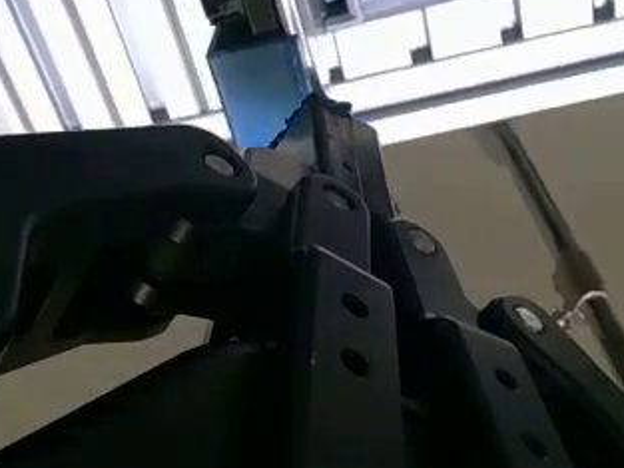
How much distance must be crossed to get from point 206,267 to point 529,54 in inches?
10.43

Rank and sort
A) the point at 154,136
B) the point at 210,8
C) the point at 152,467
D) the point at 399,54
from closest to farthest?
the point at 152,467 → the point at 154,136 → the point at 210,8 → the point at 399,54

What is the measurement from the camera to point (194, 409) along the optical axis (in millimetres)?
81

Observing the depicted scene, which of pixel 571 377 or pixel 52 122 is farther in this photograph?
pixel 52 122

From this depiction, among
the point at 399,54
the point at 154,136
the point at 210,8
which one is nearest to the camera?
the point at 154,136

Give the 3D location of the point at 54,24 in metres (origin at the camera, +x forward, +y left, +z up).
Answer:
(0.326, 0.109, 0.088)

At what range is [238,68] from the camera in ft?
0.551

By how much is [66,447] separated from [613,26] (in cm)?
31.9

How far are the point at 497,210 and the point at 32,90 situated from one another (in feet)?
3.621

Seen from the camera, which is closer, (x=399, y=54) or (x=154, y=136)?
(x=154, y=136)

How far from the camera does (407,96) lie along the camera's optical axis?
13.75 inches

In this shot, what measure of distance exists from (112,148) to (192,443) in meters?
0.042

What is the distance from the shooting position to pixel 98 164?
9.7 cm

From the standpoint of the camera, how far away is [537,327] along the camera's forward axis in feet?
0.394

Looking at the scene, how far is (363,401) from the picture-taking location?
8.2 cm

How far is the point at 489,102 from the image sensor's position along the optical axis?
34.8 centimetres

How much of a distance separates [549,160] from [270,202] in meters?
1.276

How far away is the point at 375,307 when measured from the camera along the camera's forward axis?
0.099 m

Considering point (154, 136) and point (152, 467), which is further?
point (154, 136)

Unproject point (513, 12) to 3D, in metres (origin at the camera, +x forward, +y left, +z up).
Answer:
(0.328, -0.085, 0.093)

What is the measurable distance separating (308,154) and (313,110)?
0.013 meters

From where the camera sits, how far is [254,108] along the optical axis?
0.569ft

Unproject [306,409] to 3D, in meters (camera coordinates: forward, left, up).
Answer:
(0.076, 0.001, -0.017)
